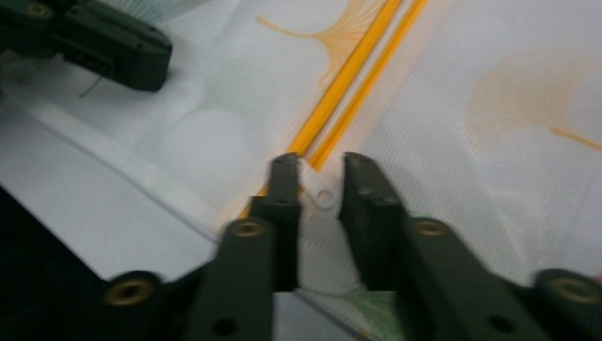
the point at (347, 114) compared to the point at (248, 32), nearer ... The point at (347, 114)
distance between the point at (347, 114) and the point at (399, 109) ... 2.0 cm
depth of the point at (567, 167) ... 10.3 cm
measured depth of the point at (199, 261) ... 11.7 cm
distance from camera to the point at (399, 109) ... 12.3 cm
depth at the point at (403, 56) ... 13.1 cm
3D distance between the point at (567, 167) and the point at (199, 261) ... 12.9 cm
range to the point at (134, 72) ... 13.6 cm
